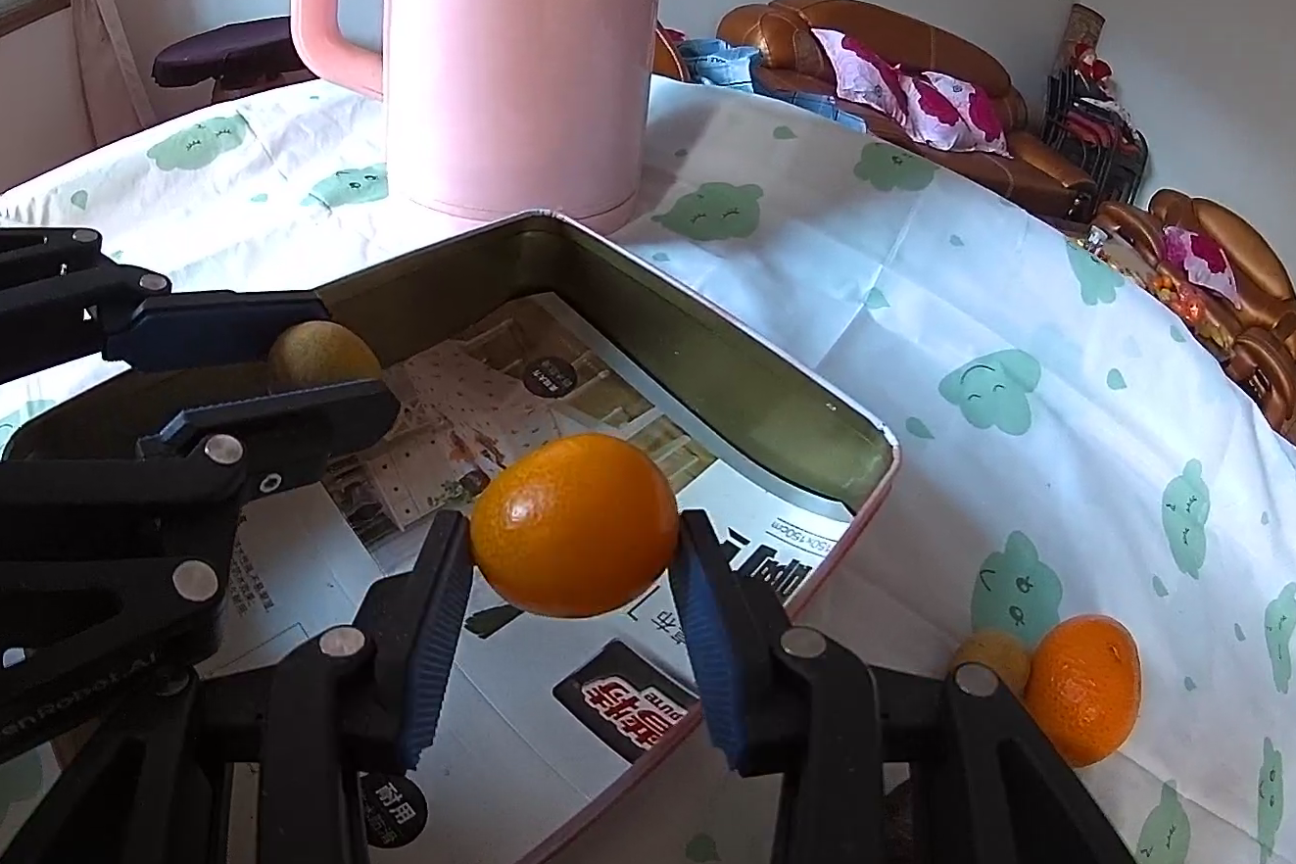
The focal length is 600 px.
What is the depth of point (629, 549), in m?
0.100
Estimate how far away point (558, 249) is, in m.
0.216
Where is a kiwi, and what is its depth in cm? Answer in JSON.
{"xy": [320, 352], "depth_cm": 12.9}
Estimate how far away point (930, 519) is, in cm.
18.0
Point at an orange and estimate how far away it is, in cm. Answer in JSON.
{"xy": [575, 523], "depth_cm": 10.0}
